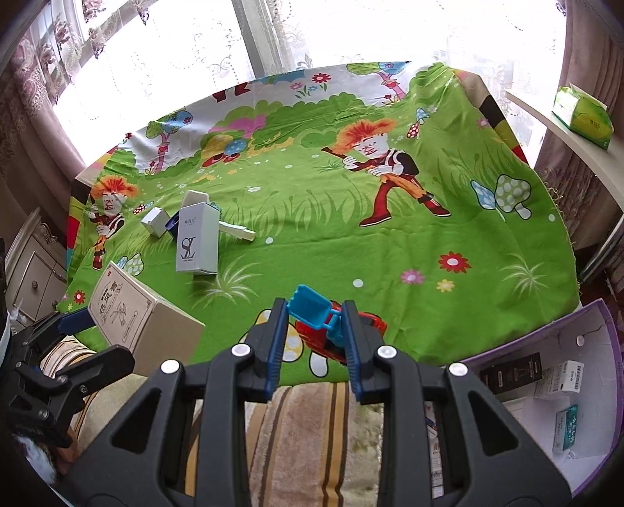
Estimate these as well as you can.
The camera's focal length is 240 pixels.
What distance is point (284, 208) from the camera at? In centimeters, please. Approximately 32.7 cm
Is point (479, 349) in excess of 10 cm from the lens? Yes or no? Yes
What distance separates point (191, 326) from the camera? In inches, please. Approximately 5.5 in
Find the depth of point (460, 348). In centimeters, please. Approximately 16.6 cm
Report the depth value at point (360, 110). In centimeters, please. Approximately 43.4 cm
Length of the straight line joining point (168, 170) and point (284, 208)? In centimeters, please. Approximately 38.4 cm
